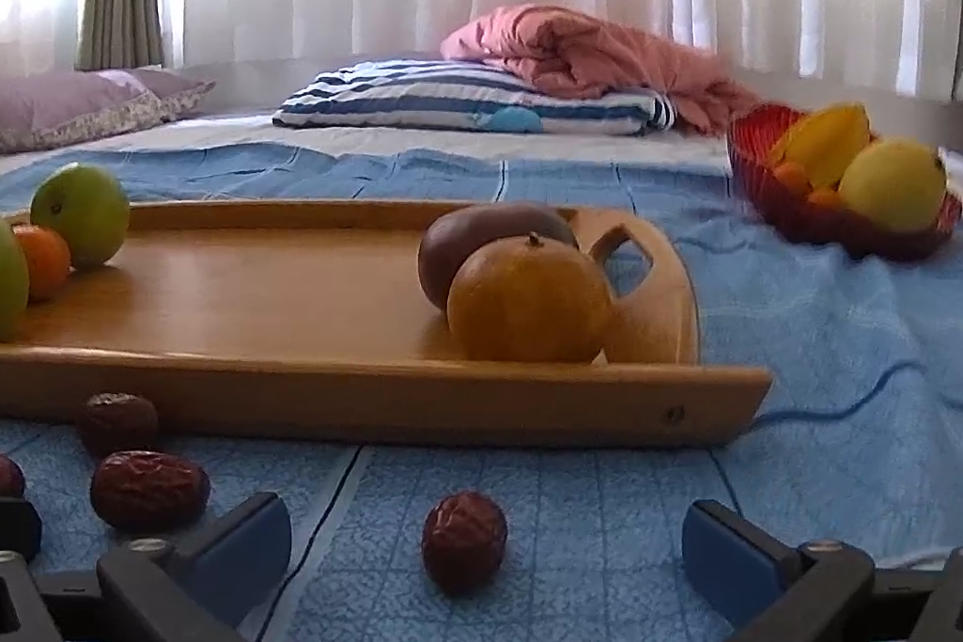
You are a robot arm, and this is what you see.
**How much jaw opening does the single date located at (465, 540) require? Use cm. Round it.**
I'd put it at 2 cm.

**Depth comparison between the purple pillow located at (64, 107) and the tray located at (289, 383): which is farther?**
Looks like the purple pillow.

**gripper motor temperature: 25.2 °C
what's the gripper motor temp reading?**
25.2 °C

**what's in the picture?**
A gripper's view of a bed with a blue cloth, holding a tray of fruit, some wrinkled dark red dates, and a bowl of fruit, with pillows and bedding behind.

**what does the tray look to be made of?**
wood

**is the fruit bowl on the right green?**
no, it's red

